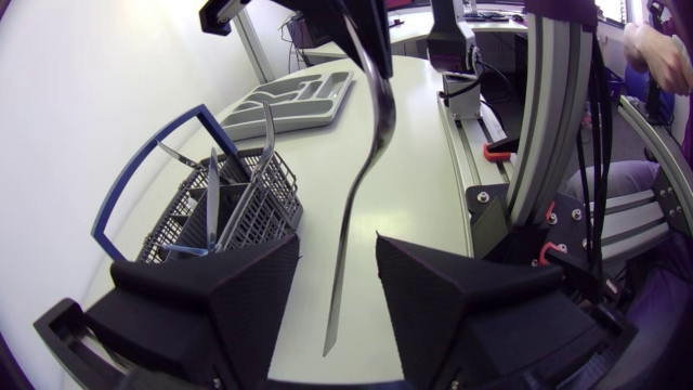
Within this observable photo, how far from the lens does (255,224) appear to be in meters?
0.263

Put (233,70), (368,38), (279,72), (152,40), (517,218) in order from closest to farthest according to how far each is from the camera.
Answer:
(368,38) < (517,218) < (152,40) < (233,70) < (279,72)

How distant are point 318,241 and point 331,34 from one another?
0.932ft

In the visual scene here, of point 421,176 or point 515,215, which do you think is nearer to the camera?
point 515,215

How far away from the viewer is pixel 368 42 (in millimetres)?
81

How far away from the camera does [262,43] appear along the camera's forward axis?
130.2 centimetres

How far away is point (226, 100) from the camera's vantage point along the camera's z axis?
1.081 metres

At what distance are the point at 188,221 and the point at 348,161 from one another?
10.99 inches

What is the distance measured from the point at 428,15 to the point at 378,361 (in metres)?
1.937

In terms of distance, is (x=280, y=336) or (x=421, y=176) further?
(x=421, y=176)

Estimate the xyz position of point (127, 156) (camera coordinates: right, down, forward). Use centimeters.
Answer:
(-69.6, -6.8, 59.6)

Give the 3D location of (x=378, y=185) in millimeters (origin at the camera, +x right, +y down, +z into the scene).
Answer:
(64, 14, 370)

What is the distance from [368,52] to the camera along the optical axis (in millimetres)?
81

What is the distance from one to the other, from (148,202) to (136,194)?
0.115 metres

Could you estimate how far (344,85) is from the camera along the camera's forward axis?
0.634m

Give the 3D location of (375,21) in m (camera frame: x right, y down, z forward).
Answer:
(0.014, -0.056, 0.075)

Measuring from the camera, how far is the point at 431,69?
0.640 metres

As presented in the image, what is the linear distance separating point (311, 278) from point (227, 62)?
118.1 centimetres

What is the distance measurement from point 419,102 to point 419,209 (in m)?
0.302

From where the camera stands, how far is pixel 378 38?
0.079 m

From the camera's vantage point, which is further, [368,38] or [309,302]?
[309,302]

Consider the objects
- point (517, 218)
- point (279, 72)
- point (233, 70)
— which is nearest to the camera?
point (517, 218)

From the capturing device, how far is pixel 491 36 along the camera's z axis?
160.7cm
